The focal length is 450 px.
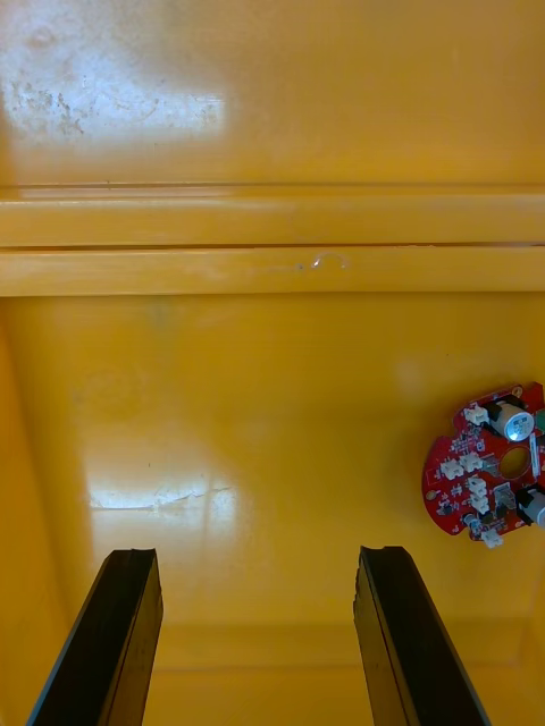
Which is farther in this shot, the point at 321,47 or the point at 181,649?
the point at 181,649

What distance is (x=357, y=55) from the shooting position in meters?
0.182

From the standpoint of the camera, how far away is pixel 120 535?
0.857ft

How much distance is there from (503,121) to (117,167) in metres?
0.169

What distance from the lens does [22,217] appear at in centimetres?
14.1

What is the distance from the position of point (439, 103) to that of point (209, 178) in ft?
0.341

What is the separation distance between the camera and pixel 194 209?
0.464ft

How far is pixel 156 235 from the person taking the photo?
0.469ft

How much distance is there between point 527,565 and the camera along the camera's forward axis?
0.899ft

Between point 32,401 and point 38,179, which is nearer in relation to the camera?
point 38,179

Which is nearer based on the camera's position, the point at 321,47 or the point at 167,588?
the point at 321,47

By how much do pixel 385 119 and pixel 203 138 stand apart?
0.258 ft

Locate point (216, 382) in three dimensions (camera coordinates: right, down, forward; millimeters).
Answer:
(-23, 16, 230)

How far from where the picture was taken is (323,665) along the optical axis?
0.299 m

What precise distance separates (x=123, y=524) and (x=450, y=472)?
18.4 centimetres

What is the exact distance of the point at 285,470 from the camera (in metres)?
0.247

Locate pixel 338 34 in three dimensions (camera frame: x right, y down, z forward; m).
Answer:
(0.032, -0.130, 0.180)

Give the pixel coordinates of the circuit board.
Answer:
(488,464)
